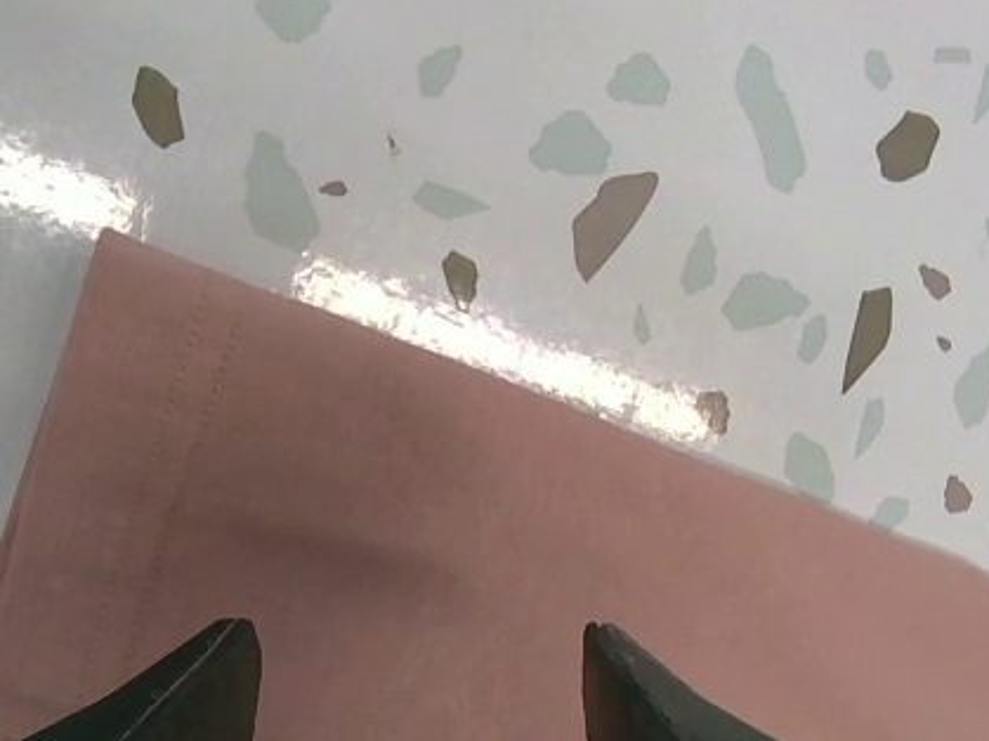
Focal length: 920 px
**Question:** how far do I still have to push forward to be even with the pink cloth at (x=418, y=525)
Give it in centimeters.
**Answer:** 4.3 centimetres

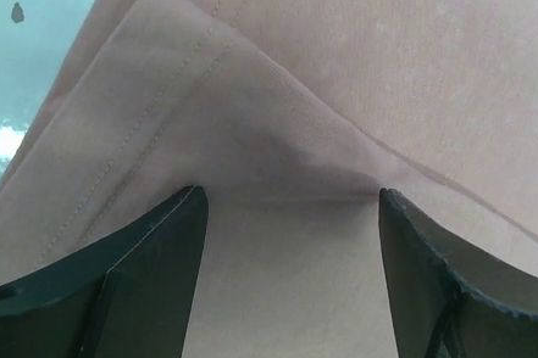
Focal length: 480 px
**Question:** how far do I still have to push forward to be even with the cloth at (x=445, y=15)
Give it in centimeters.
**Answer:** 5.7 centimetres

